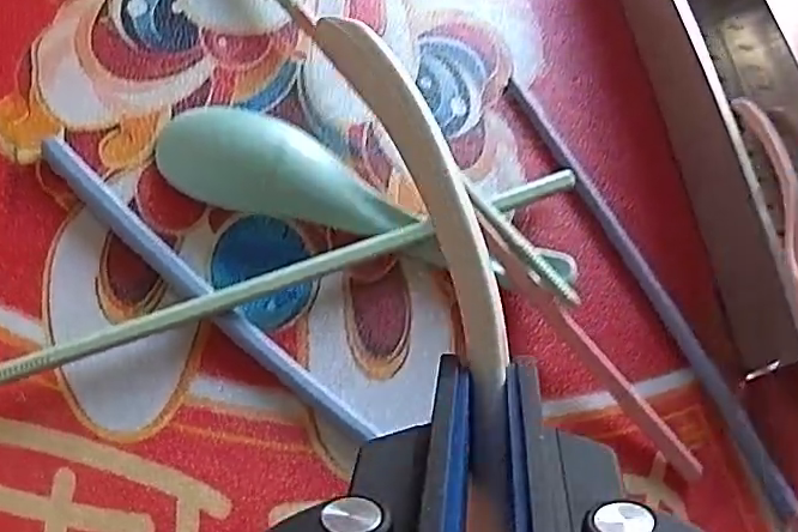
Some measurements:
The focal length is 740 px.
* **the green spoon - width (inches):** 1.1
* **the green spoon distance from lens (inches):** 8.5
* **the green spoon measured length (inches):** 2.8
